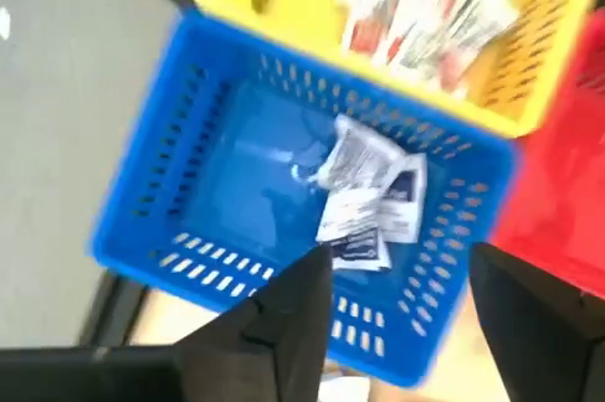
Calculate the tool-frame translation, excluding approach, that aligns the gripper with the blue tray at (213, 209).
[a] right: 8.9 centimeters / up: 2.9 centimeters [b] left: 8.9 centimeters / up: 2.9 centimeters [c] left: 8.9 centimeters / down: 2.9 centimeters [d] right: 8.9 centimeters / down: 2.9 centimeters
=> [c]
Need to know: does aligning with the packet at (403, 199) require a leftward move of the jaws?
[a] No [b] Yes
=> [a]
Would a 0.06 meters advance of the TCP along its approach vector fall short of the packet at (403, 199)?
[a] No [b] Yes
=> [b]
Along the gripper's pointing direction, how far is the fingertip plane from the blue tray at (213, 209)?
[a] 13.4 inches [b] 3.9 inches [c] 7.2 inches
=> [b]
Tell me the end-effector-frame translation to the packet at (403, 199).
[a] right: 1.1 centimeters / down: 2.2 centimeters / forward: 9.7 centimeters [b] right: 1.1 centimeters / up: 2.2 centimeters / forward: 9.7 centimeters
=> [a]
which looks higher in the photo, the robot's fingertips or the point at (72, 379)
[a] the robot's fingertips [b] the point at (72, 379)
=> [a]
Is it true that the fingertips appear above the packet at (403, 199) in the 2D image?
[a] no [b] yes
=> [a]
